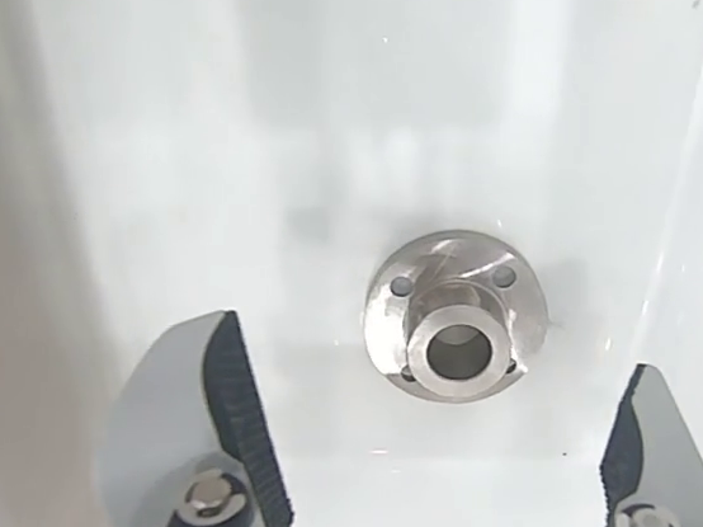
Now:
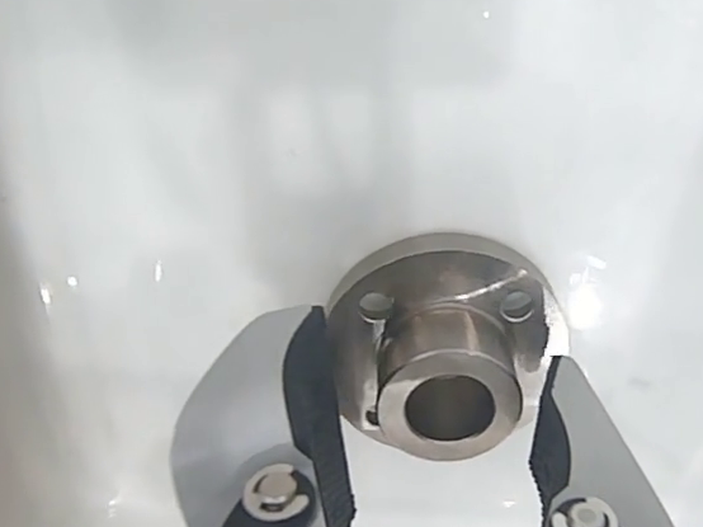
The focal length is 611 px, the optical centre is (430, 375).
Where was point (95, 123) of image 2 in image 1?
[133, 163]
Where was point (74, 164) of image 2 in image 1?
[120, 192]
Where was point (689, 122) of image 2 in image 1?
[546, 119]
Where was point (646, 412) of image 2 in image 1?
[571, 356]
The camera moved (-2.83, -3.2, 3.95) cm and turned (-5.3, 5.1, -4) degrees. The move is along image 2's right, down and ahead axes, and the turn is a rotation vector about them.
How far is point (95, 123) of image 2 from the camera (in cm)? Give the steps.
Same point in image 1: (133, 163)
Lens distortion: too large to triangulate
Depth by eye ≈ 10.8 cm
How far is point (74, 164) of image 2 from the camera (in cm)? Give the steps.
Same point in image 1: (120, 192)
Lens distortion: too large to triangulate
Depth by eye ≈ 11.2 cm
